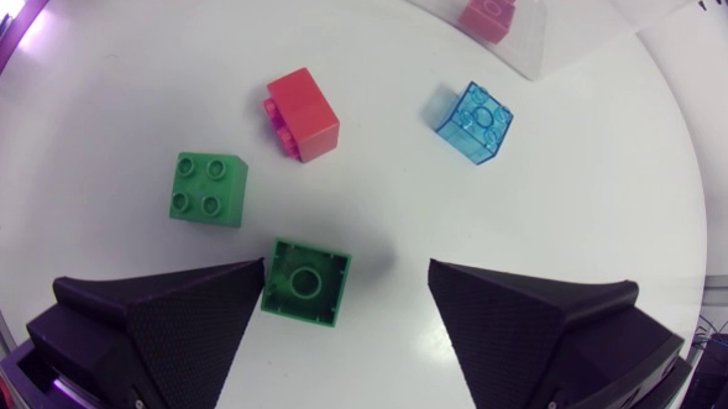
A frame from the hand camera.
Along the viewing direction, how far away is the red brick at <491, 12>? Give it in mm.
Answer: About 131 mm from the camera.
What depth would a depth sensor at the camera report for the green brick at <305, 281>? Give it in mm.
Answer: Its depth is about 112 mm.
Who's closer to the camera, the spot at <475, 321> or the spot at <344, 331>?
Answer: It looks like the spot at <475, 321> is nearer.
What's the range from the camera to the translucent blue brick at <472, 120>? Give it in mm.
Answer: It's about 131 mm away.
